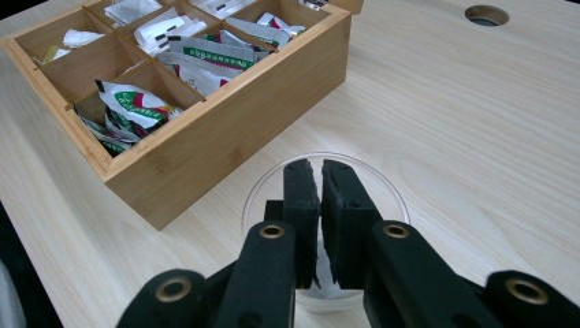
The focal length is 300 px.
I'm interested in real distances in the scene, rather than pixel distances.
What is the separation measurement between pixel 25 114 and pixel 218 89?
264mm

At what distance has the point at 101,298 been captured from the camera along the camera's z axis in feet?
0.677

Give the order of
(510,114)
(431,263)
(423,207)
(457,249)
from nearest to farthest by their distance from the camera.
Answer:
(431,263), (457,249), (423,207), (510,114)

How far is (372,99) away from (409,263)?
0.258 meters

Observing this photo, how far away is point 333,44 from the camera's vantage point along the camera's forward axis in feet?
0.851

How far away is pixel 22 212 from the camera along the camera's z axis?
0.821ft

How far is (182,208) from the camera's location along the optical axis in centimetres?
23.5

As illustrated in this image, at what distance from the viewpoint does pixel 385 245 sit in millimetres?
66

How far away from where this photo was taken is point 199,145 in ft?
0.687

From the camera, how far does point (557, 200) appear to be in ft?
0.726

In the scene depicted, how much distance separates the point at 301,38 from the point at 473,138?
6.80 inches

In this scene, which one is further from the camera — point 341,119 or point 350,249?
point 341,119

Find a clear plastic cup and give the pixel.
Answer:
(382, 201)

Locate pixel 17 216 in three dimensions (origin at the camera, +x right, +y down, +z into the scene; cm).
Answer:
(-22.9, 4.4, 24.8)

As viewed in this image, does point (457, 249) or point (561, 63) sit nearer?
point (457, 249)

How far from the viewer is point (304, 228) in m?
0.081

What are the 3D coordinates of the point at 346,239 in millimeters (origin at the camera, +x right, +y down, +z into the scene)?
(15, 20, 78)

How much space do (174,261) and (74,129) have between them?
11.4cm
